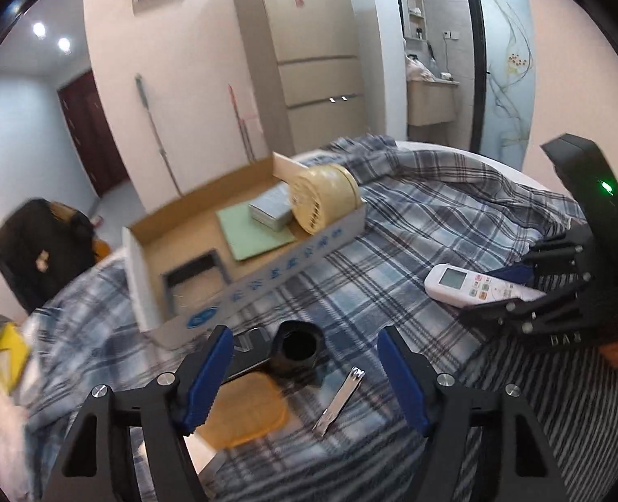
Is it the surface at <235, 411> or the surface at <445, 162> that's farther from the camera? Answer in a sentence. Seen from the camera, of the surface at <235, 411> and the surface at <445, 162> the further one is the surface at <445, 162>.
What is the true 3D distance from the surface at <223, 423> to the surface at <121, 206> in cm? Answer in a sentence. The surface at <223, 423> and the surface at <121, 206> sit about 331.6 centimeters from each other.
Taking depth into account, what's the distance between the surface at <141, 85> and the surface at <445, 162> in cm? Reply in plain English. Straight-line distance, the surface at <141, 85> to the surface at <445, 162>: 159.7 centimeters.
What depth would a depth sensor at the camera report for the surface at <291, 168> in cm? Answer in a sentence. Relative to the camera, the surface at <291, 168> sits at a depth of 33.2 centimeters.
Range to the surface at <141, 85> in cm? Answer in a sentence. The depth of the surface at <141, 85> is 98.1 centimeters.
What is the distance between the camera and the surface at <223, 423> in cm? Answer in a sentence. The camera is separated from the surface at <223, 423> by 12.4 centimeters.
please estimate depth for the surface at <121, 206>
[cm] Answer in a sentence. Looking through the camera, the surface at <121, 206> is about 244.4 centimeters away.
